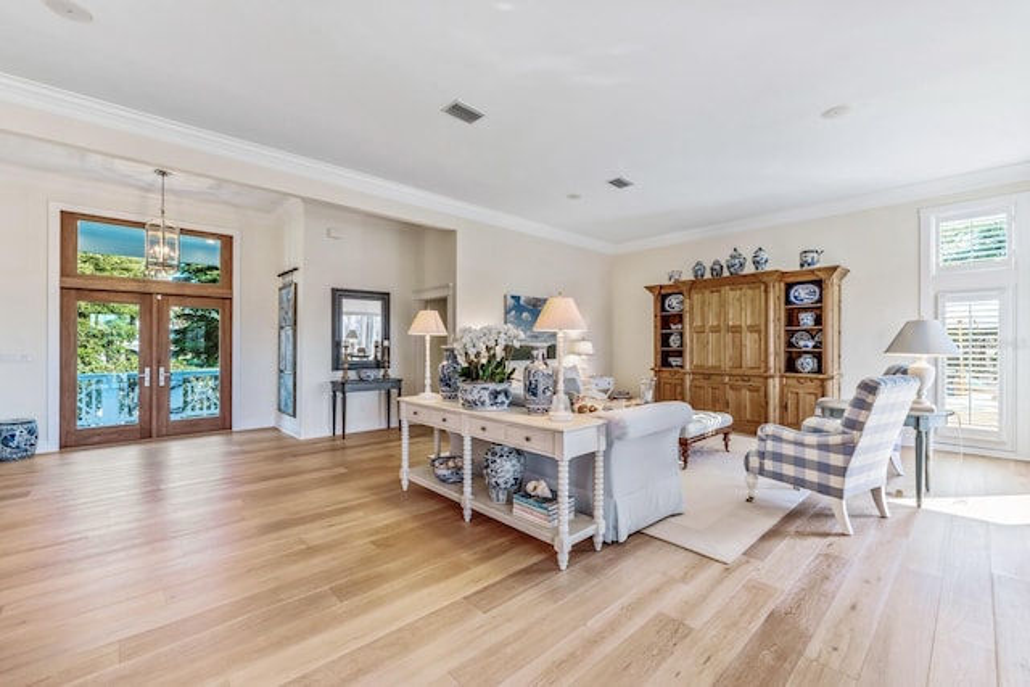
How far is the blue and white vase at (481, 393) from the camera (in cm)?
317.6
